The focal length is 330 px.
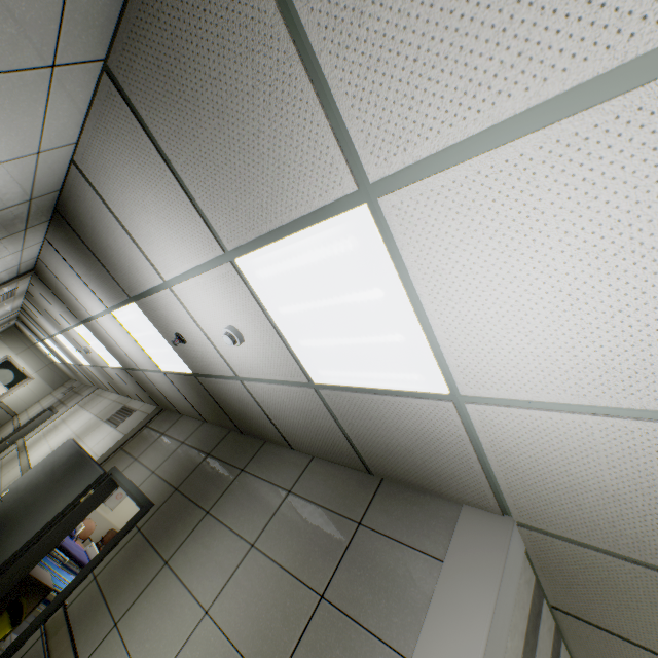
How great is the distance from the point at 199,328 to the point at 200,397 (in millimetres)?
1656

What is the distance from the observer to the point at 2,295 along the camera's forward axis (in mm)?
5527

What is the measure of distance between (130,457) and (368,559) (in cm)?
451

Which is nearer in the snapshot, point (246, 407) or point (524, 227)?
point (524, 227)

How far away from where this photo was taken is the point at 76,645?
2668 millimetres

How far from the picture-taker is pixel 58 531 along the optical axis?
441 cm

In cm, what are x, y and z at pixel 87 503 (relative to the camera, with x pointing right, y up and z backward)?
(-341, -246, -465)

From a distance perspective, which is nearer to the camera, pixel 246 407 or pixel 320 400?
pixel 320 400

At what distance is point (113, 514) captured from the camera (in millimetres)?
10461

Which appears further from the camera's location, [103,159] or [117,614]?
[117,614]

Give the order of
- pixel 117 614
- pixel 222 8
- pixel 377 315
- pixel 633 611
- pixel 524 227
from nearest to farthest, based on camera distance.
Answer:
pixel 524 227
pixel 222 8
pixel 377 315
pixel 633 611
pixel 117 614

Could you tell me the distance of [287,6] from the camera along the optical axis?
3.13 ft

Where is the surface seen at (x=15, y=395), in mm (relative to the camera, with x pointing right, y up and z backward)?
(-12809, -2713, -13461)

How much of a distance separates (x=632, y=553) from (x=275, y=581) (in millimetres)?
2084

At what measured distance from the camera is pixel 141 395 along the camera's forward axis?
6.54 meters

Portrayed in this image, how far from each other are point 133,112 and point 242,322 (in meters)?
1.26

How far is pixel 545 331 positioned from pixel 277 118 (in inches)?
46.8

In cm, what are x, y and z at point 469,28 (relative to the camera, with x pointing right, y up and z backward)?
(32, 70, -76)

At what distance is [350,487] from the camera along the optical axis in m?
2.66

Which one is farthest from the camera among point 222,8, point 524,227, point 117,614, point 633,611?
point 117,614

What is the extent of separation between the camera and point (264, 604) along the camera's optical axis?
2.21 metres

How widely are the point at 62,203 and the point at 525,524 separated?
410cm

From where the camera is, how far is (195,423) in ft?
16.4
